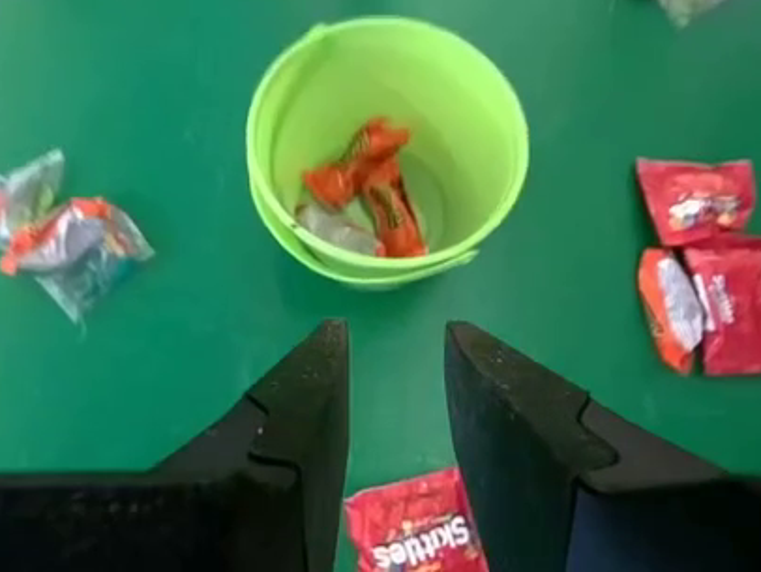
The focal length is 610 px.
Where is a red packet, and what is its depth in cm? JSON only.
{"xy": [758, 325], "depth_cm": 39.5}
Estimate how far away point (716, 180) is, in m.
0.425
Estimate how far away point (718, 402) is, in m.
0.389
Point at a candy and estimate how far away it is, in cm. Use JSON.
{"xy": [700, 195], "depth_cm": 41.7}
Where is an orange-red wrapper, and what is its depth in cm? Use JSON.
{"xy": [332, 180], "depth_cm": 41.0}
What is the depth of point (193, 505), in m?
0.035
